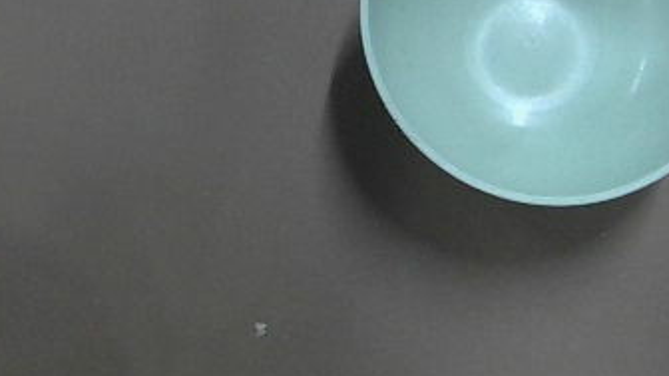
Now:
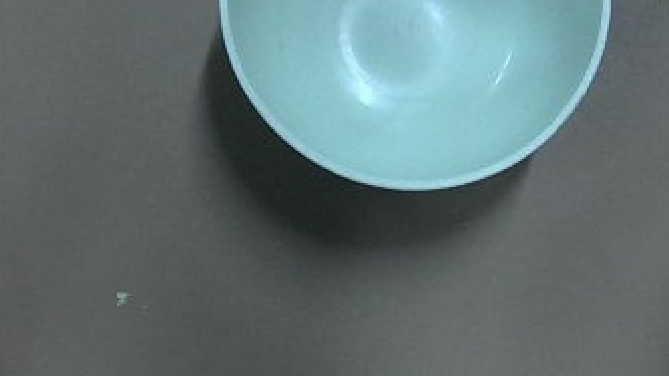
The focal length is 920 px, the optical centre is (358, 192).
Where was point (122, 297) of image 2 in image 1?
[260, 327]
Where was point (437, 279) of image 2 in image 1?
[576, 292]
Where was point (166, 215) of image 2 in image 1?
[299, 243]
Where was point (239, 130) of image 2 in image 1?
[367, 153]
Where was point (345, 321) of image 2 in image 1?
[486, 339]
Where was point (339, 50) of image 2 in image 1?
[468, 67]
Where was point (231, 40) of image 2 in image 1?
[374, 59]
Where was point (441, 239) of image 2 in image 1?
[577, 252]
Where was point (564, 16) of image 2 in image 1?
out of view
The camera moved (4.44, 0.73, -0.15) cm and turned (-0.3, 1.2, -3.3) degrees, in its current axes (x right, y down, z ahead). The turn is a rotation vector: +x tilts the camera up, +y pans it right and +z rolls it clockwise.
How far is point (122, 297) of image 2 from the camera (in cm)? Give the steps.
Same point in image 1: (260, 327)
Lens distortion: small
Corrected for the turn = (260, 327) rotated by (0.3, -1.2, 3.3) degrees = (233, 316)
Parallax in x = 233 - 122 = 111 px
Pixels from centre = 233 - 358 = -125 px
Depth = (focal length * move right - pixels from centre * move ahead) / parallax = (920 * 4.44 - (-125) * (-0.15)) / 111 = (4084.8 - 18.75) / 111 = 4066.05 / 111 = 36.6 cm
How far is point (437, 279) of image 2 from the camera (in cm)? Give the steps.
Same point in image 1: (576, 292)
Lens distortion: small
Corrected for the turn = (576, 292) rotated by (0.3, -1.2, 3.3) degrees = (550, 298)
Parallax in x = 550 - 437 = 113 px
Pixels from centre = 550 - 358 = 192 px
Depth = (focal length * move right - pixels from centre * move ahead) / parallax = (920 * 4.44 - 192 * (-0.15)) / 113 = (4084.8 - (-28.8)) / 113 = 4113.6 / 113 = 36.4 cm
